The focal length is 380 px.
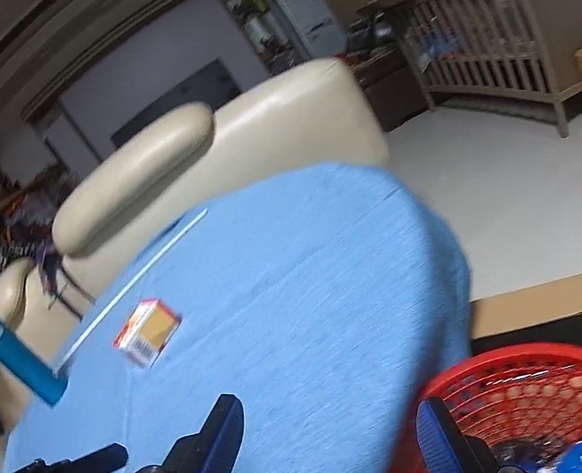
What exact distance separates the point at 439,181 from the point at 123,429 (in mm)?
1666

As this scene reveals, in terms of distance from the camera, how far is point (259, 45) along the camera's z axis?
443.8 centimetres

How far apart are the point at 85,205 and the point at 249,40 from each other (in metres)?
4.300

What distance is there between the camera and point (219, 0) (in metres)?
4.110

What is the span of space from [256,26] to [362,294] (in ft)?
16.179

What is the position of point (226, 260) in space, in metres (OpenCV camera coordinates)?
(-0.099, 0.036, 0.575)

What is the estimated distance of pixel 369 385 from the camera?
0.246 meters

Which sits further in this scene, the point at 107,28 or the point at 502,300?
the point at 107,28

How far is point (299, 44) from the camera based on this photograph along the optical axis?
171.40 inches

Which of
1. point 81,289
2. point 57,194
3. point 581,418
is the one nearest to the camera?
point 581,418

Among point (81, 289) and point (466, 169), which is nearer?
point (81, 289)

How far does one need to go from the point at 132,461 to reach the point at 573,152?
5.975 feet

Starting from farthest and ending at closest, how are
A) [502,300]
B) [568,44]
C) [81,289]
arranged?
[568,44]
[81,289]
[502,300]

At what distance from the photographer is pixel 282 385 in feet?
0.962

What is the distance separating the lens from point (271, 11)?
168.43 inches

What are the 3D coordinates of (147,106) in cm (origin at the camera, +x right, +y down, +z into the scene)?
(-180.3, -167.7, 430.9)

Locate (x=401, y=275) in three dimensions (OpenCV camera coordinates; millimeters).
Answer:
(98, 34, 324)

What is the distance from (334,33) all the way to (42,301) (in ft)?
14.471

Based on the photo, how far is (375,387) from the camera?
242mm

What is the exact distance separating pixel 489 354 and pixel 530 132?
1831 mm

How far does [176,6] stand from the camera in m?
4.002

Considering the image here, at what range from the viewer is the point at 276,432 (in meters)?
0.256

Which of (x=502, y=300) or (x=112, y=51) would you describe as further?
(x=112, y=51)
